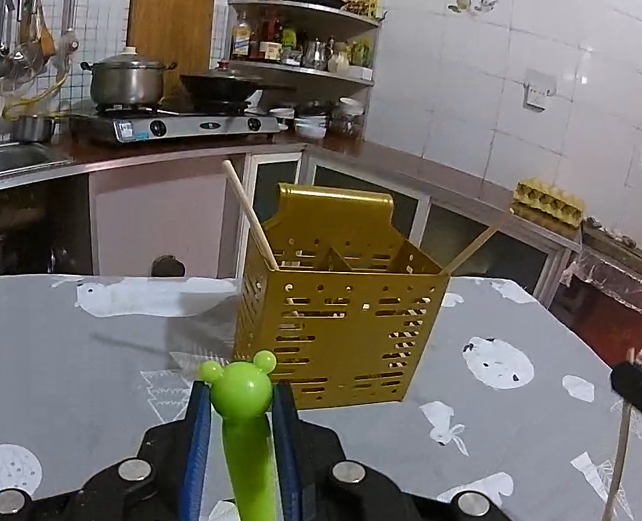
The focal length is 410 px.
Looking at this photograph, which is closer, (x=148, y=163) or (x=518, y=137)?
(x=148, y=163)

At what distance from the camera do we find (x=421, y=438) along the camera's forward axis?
32.2 cm

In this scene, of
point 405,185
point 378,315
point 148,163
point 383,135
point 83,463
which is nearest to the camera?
point 83,463

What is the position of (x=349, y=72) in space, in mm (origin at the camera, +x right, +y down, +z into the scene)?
(173, -914, 1864)

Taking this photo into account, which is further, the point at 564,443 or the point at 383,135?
the point at 383,135

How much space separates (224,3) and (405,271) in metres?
1.856

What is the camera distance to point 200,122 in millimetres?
1239

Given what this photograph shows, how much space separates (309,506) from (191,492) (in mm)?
23

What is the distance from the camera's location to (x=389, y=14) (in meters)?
1.799

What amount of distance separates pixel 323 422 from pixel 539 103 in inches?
69.82

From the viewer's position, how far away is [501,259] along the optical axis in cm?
132.5

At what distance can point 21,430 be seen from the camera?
221 millimetres

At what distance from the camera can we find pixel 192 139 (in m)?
1.258

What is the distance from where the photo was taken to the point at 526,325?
0.553 m

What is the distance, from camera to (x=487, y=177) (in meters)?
1.779

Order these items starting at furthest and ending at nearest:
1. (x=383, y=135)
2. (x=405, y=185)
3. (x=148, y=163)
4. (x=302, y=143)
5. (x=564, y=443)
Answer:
(x=383, y=135) → (x=302, y=143) → (x=405, y=185) → (x=148, y=163) → (x=564, y=443)

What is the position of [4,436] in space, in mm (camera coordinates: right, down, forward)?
(-222, 126, 210)

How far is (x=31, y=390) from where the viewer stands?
257 millimetres

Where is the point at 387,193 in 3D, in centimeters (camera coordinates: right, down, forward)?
(24.6, -24.3, 147.2)

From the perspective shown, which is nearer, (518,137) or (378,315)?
(378,315)

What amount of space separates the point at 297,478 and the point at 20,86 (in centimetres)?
153.4

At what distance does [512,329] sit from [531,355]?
5.7cm

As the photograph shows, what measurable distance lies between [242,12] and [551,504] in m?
2.100
